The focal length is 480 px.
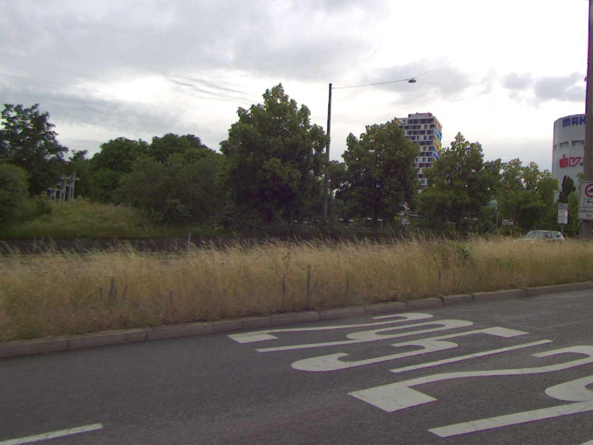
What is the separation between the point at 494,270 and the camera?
476 inches

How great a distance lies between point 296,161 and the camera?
33.0 metres

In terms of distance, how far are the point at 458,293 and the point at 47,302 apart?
7.97m

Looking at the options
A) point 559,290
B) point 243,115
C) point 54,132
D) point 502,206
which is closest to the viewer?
point 559,290

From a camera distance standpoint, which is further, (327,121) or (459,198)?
(459,198)

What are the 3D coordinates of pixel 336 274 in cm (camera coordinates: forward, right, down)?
(1024, 88, 107)

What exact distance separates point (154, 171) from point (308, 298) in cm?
3310

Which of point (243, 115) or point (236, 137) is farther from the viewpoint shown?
point (243, 115)

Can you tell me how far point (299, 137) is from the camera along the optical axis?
32.1 meters

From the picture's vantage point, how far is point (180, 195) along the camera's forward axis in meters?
31.4

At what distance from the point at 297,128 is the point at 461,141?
771 inches

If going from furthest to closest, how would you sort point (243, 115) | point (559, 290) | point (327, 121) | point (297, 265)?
point (327, 121), point (243, 115), point (559, 290), point (297, 265)

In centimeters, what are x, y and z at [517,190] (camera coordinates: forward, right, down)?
(4762, 2261, -313)

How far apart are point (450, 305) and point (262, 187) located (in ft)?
81.7

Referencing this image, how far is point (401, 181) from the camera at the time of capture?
38749 mm

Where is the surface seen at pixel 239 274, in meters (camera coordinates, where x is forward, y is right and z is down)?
(9.80, -1.14, 1.02)

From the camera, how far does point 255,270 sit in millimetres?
9605

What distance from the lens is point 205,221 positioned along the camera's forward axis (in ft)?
107

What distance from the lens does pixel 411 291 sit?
33.5ft

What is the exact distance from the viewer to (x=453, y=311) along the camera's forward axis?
29.6 feet

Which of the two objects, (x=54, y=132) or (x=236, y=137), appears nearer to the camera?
(x=236, y=137)

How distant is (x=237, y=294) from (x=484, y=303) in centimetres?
521

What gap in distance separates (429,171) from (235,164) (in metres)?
21.9
